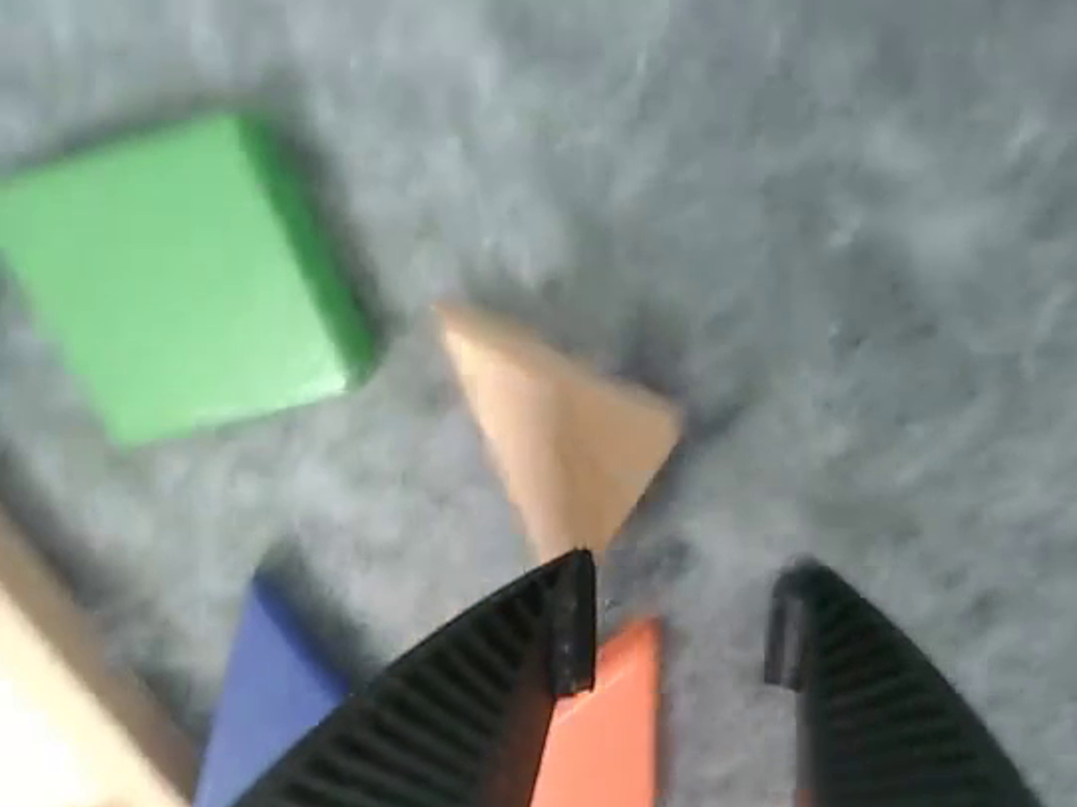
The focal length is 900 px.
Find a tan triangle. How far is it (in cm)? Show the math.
Pixel: (582, 439)
Opposite edges: (486, 443), (622, 383)
Span in pixels = √((622 − 486)² + (443 − 383)²) = 149 px
True span ≈ 1.9 cm
Distance from the camera = focal length × true span ÷ span in pixels = 900 × 1.9 ÷ 149 = 11.5 cm
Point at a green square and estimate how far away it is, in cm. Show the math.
Pixel: (170, 254)
Opposite edges: (131, 138), (228, 418)
Span in pixels = √((228 − 131)² + (418 − 138)²) = 296 px
True span ≈ 3.5 cm
Distance from the camera = focal length × true span ÷ span in pixels = 900 × 3.5 ÷ 296 = 10.6 cm
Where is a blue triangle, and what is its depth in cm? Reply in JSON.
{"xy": [281, 688], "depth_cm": 13.4}
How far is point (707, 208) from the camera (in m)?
0.11
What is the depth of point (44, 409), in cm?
12.9
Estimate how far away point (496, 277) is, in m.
0.12
